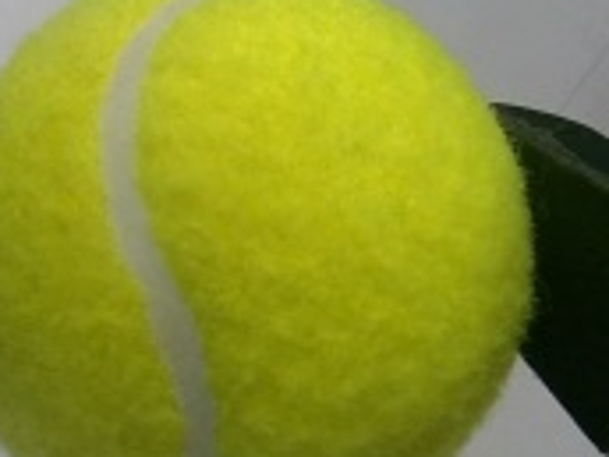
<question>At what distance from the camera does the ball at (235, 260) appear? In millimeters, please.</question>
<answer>71</answer>
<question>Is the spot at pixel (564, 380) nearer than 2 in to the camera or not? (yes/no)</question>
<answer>no</answer>
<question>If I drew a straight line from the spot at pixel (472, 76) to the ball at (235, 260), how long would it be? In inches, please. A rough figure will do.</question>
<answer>13</answer>
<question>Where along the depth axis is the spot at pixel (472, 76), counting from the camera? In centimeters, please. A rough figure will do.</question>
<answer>39</answer>
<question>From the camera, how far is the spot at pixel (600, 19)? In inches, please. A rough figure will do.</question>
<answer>18</answer>
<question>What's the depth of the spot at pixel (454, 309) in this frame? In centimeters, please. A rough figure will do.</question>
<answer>8</answer>
